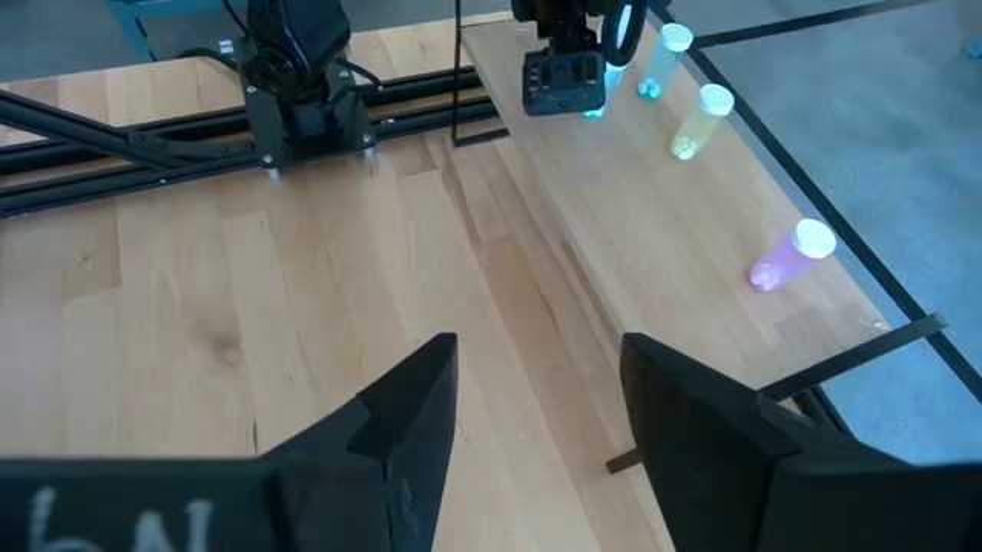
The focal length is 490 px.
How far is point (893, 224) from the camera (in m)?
1.820
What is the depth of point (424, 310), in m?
0.483
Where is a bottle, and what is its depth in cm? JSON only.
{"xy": [806, 246], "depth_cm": 31.0}
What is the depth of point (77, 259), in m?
0.467
